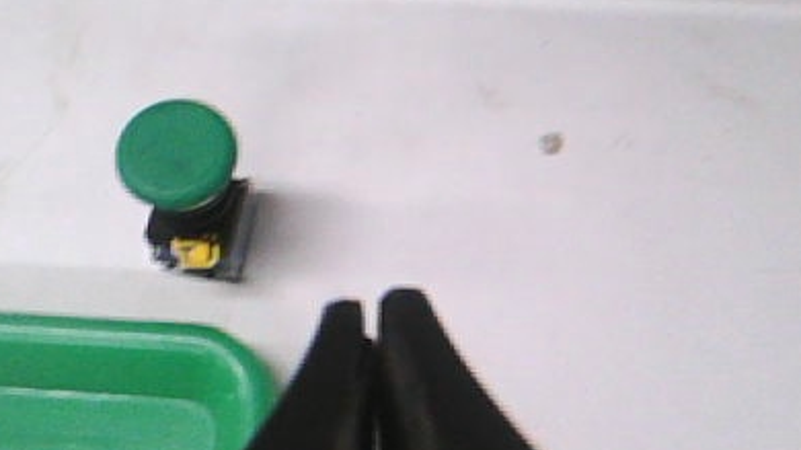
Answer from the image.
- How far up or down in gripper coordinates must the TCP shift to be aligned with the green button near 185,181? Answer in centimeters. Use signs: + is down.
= 6.3
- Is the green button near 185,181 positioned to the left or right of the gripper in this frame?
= left
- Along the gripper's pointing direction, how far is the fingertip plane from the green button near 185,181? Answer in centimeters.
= 18.3
